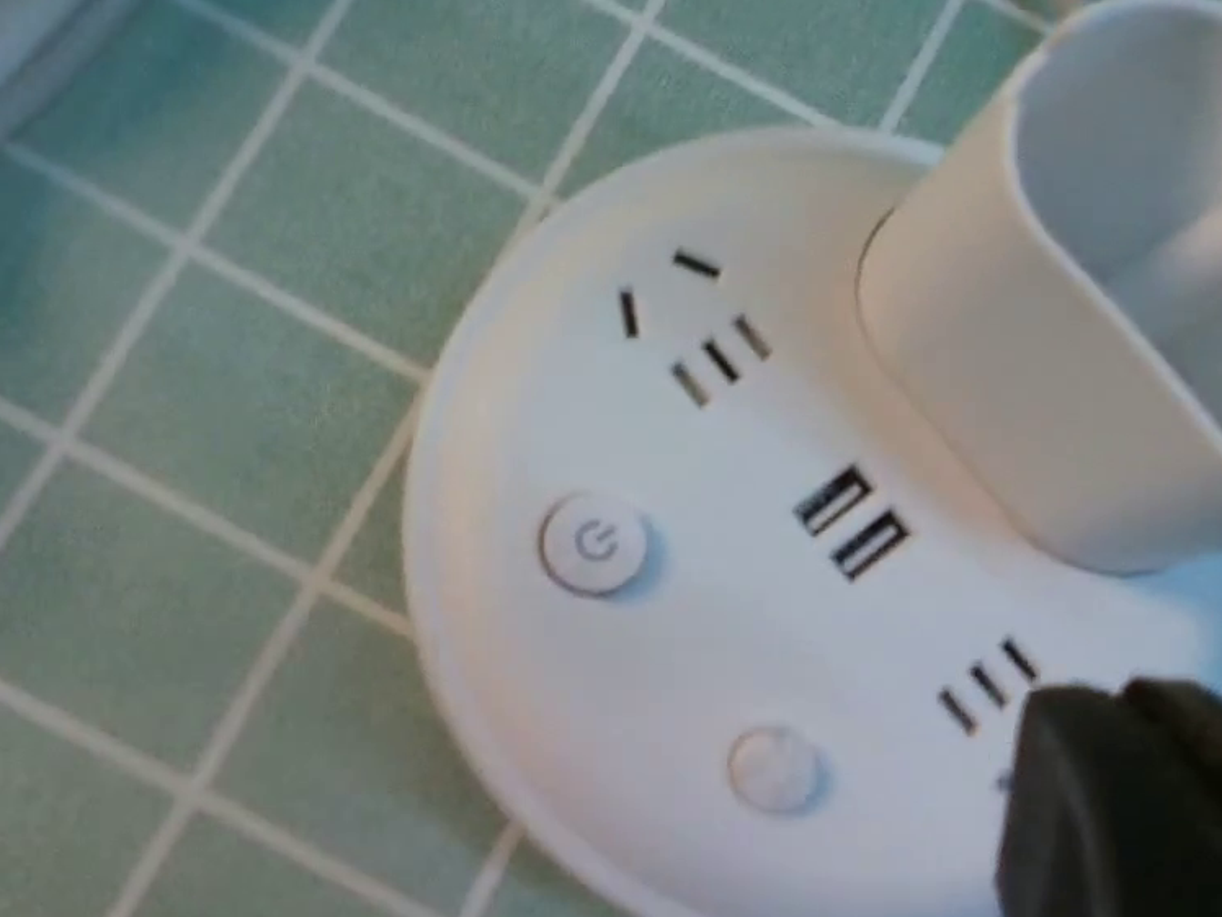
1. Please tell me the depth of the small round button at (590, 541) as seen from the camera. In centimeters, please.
21.3 centimeters
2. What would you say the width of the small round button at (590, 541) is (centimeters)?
1.5 centimeters
